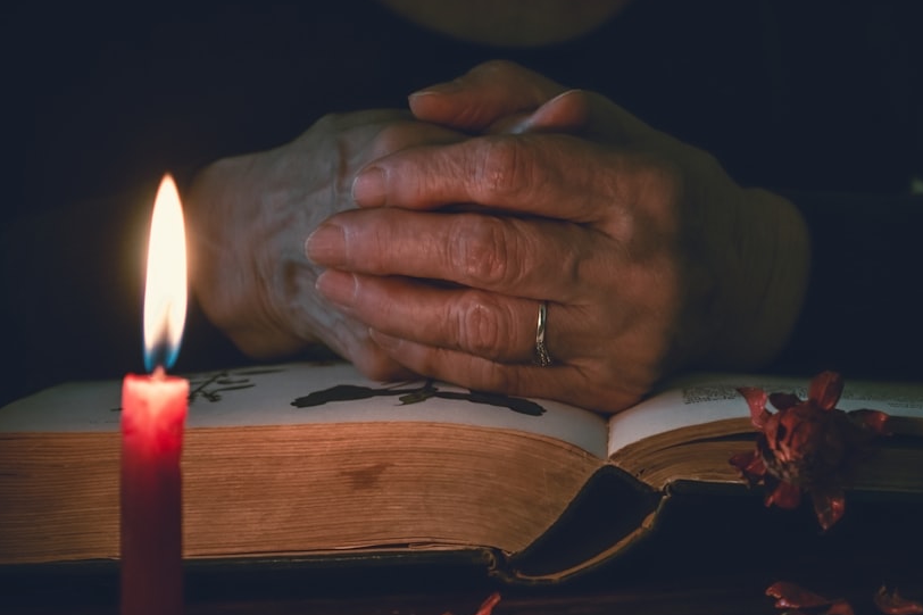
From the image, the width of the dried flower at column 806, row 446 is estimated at 0.04 m.
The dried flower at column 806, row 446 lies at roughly 0.41 m from the camera.
